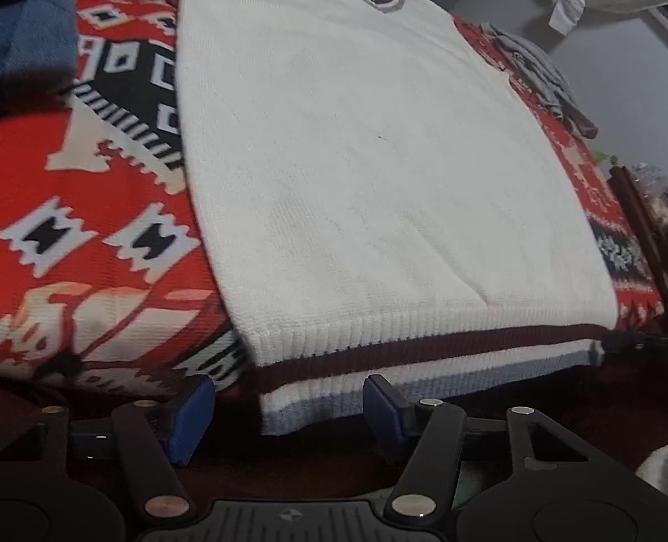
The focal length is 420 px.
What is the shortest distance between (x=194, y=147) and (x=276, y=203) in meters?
0.046

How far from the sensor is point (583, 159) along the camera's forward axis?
570 mm

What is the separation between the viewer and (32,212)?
12.9cm

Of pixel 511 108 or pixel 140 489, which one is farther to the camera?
pixel 511 108

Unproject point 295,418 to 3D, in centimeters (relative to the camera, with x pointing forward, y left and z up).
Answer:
(18.1, 1.7, -6.7)

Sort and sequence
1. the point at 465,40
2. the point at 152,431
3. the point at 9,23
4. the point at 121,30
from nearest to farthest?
the point at 152,431 → the point at 9,23 → the point at 121,30 → the point at 465,40

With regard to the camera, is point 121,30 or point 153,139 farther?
point 121,30

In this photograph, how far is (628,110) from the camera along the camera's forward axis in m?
1.105

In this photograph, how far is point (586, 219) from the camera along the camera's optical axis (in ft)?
1.337

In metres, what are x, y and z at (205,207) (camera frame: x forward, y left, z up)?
(0.166, 0.053, 0.027)

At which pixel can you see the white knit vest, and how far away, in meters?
[377,148], 0.246 meters

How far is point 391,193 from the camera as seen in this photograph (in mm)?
232

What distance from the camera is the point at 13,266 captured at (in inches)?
4.59

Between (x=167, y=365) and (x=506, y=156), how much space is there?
1.087 ft

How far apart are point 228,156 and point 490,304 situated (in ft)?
0.545

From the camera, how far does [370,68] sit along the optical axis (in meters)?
0.295

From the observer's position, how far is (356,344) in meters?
0.183

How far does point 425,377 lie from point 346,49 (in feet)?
0.799
